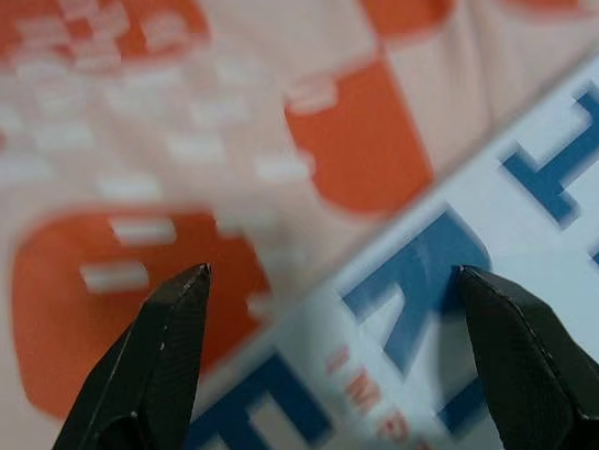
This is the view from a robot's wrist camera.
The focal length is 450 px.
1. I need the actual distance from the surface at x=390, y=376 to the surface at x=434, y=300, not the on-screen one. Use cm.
Best guess: 2.2 cm.
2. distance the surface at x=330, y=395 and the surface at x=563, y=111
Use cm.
Estimated: 10.9 cm.
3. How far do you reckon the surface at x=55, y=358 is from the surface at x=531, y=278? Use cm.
Somewhere around 12.5 cm.
